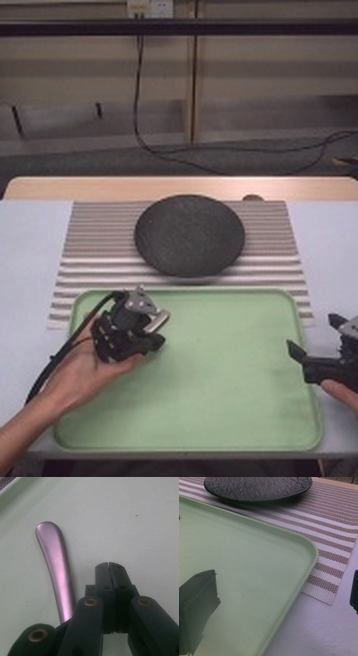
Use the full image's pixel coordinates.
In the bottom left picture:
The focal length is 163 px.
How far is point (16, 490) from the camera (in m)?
0.128
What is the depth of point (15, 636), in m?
0.100
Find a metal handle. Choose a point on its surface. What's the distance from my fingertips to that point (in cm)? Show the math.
Where the fingertips would meet: at (106, 577), depth ≈ 11.4 cm
Metal handle: at (56, 569), depth ≈ 11.4 cm
Forward = object depth − fingertip depth = 11.4 − 11.4 = 0.0 cm
Right of the fingertips ≈ -3.5 cm
Down from the fingertips ≈ -0.5 cm
Total distance = √(forward² + right² + down²) = √(0.0² + (-3.5)² + (-0.5)²) = 3.5 cm
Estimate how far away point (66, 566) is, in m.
0.116
